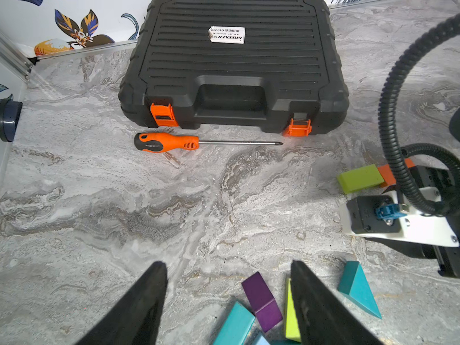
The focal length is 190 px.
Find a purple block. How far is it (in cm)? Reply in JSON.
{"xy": [261, 296], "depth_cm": 24.4}
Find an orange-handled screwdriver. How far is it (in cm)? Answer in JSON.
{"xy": [171, 142], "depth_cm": 33.1}
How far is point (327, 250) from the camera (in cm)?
28.0
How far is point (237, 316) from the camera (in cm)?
24.1
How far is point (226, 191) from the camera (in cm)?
31.9
